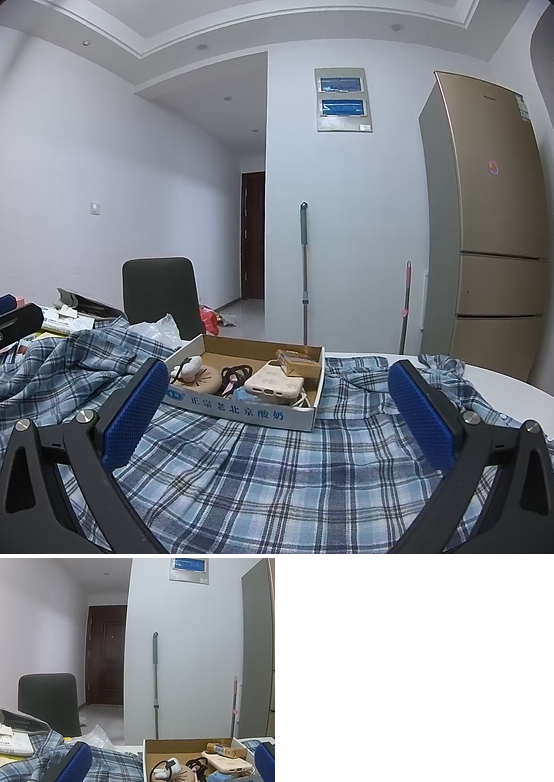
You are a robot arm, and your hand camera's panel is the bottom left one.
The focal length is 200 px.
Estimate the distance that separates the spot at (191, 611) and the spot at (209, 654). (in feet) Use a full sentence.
Between the spot at (191, 611) and the spot at (209, 654), the distance is 1.2 ft.

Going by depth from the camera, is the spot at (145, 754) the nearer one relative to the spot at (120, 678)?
yes

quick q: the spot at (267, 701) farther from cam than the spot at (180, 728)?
no

